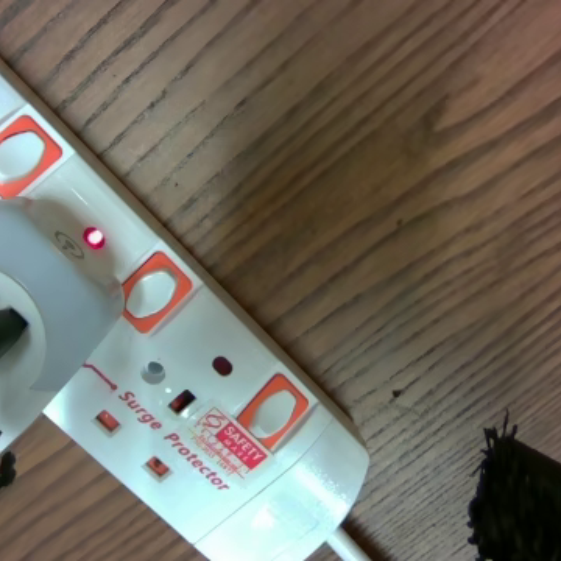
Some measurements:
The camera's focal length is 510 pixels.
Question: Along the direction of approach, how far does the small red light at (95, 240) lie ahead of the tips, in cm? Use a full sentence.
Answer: The along-axis distance from the fingertips to the small red light at (95, 240) works out to 6.7 cm.

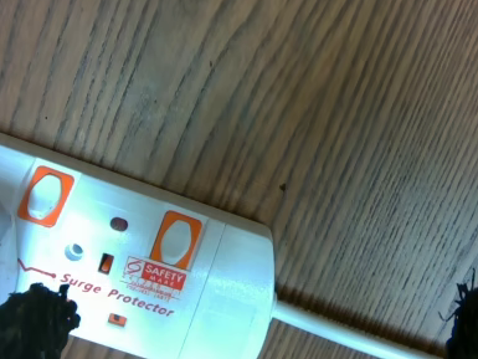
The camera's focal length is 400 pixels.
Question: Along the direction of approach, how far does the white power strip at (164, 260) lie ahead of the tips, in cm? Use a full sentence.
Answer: The along-axis distance from the fingertips to the white power strip at (164, 260) works out to 5.8 cm.

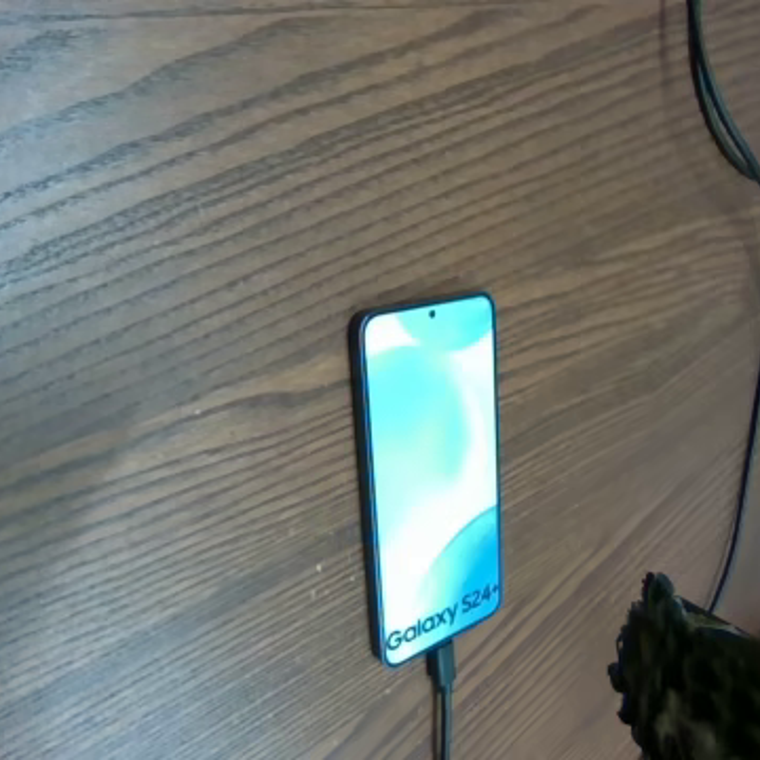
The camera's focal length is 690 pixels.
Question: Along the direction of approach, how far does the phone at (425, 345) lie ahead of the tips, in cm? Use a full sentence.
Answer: The along-axis distance from the fingertips to the phone at (425, 345) works out to 19.0 cm.

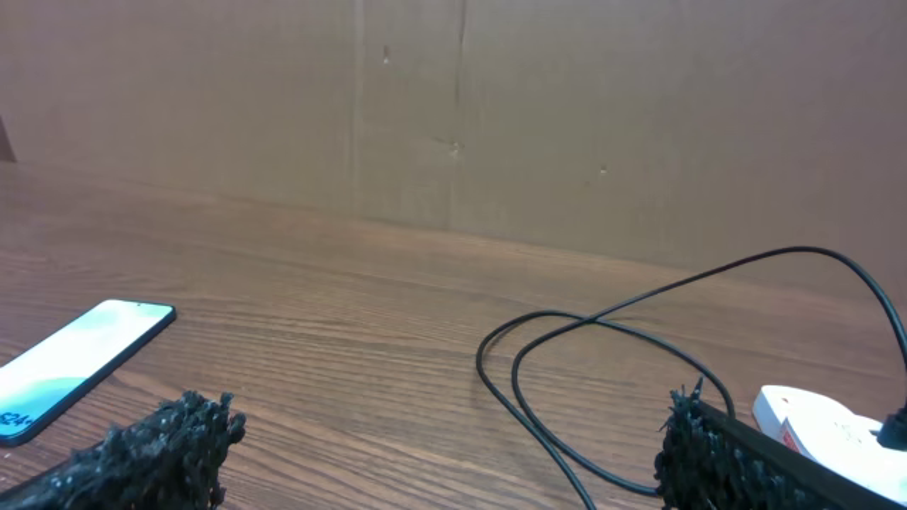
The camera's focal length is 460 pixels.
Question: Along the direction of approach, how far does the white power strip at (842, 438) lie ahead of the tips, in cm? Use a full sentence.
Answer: The along-axis distance from the fingertips to the white power strip at (842, 438) works out to 12.8 cm.

